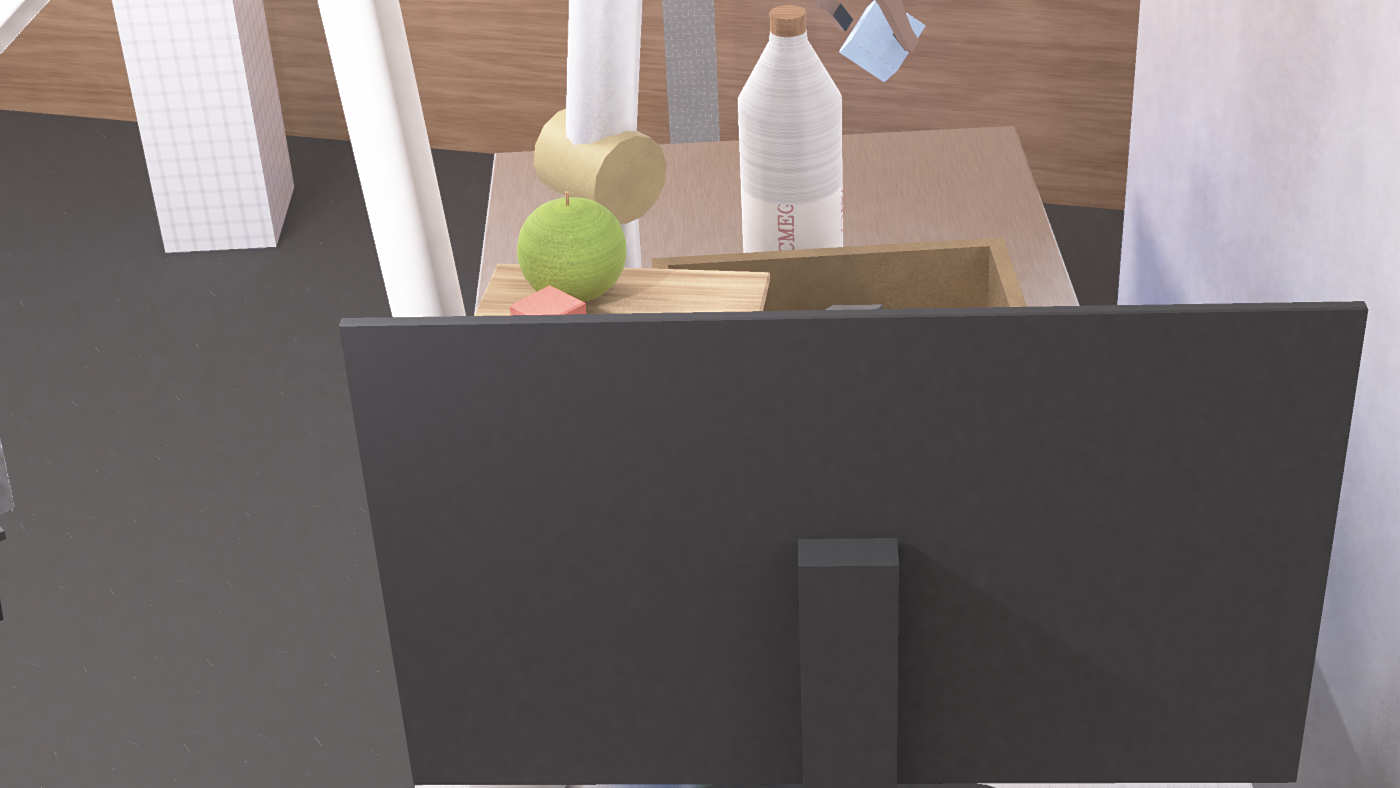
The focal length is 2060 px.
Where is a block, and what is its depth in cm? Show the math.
Location: (877, 43)
Endpoints: (856, 26), (904, 58)
Apparent size = √((904 − 856)² + (58 − 26)²) = 58 px
True size ≈ 5.4 cm
Distance = focal length × true size / apparent size = 2060 × 5.4 / 58 = 191.8 cm
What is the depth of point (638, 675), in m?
1.209
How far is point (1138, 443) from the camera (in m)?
1.105
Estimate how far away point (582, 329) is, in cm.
108.1
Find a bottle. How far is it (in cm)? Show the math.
Location: (790, 144)
Endpoints: (739, 129), (841, 128)
Apparent size = √((841 − 739)² + (129 − 128)²) = 102 px
True size ≈ 8.6 cm
Distance = focal length × true size / apparent size = 2060 × 8.6 / 102 = 173.7 cm
